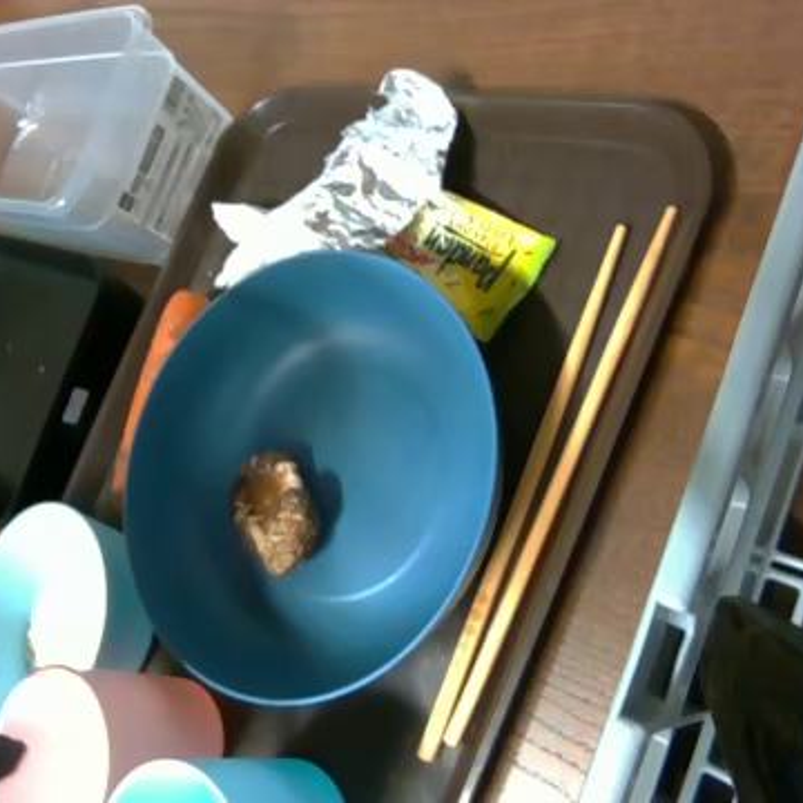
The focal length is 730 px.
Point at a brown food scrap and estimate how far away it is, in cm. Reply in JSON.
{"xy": [275, 516], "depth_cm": 34.2}
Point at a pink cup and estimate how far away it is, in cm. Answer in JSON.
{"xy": [97, 721], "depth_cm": 30.2}
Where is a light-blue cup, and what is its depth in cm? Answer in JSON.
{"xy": [52, 576], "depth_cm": 42.9}
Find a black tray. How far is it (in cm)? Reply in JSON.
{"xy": [583, 166], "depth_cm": 33.4}
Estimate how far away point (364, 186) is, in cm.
36.1
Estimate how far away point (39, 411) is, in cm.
51.2
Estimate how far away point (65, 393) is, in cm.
44.9
